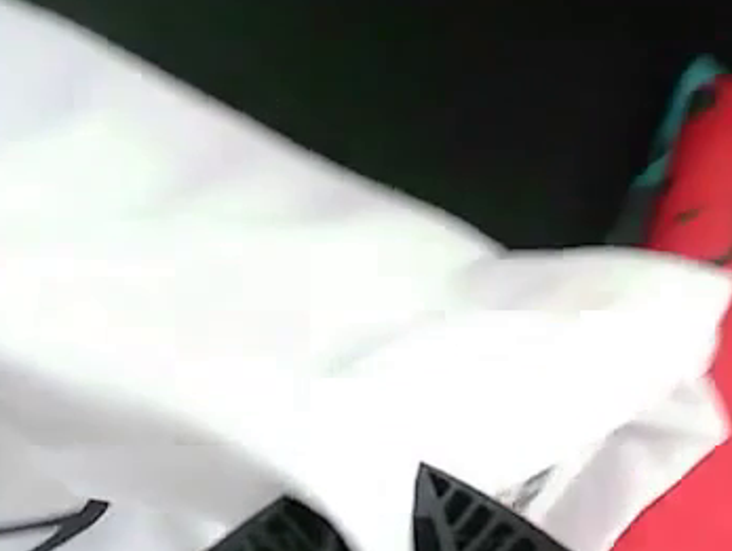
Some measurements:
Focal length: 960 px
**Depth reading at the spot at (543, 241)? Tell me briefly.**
Roughly 9.8 inches from the viewpoint.

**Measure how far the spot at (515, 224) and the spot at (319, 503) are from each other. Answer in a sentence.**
It comes to 5.6 inches.

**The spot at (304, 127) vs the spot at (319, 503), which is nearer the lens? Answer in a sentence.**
The spot at (319, 503) is closest.

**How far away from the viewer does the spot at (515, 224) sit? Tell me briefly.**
About 9.8 inches from the camera.

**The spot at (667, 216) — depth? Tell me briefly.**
About 8.9 inches.

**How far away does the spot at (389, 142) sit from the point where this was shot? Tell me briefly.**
Approximately 9.8 inches.

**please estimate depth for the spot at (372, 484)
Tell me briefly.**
Close to 5.0 inches.

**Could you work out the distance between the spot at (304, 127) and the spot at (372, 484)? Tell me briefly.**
Around 5.3 inches.

